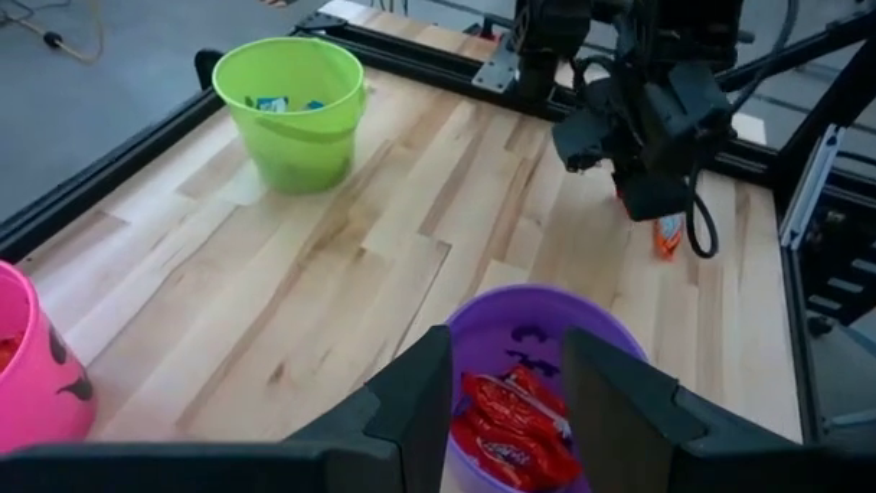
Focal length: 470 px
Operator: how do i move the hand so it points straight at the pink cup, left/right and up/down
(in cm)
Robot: 27.4 to the left, 11.8 down
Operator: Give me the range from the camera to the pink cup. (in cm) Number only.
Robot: 29.1
